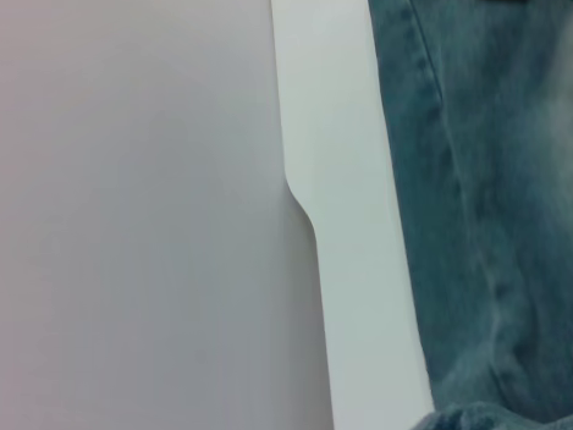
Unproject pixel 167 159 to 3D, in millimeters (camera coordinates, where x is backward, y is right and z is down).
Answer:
(-446, -71, -33)

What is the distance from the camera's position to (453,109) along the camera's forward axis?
1.346ft

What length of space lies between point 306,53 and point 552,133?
207 millimetres

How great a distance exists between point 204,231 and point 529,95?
199 mm

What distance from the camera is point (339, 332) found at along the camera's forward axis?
45.9 cm

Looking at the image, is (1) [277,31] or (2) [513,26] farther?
(1) [277,31]

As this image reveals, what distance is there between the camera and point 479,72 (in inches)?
15.81

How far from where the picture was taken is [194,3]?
1.649ft

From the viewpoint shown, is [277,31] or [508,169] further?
[277,31]

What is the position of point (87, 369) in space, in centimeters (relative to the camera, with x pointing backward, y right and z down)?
(-37.1, -10.0, 7.7)

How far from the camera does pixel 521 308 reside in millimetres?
362

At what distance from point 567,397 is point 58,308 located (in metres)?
0.244

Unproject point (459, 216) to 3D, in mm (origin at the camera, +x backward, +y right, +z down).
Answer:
(-400, 93, 1)

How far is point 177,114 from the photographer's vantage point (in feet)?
1.517

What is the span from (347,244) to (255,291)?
2.54 inches

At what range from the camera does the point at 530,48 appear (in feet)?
1.273

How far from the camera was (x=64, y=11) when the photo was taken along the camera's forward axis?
41.4 cm

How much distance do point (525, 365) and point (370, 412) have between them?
110 mm

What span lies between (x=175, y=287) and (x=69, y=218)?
0.074 metres

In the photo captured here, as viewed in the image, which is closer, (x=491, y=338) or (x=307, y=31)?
(x=491, y=338)

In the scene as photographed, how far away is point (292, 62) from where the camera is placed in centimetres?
53.1
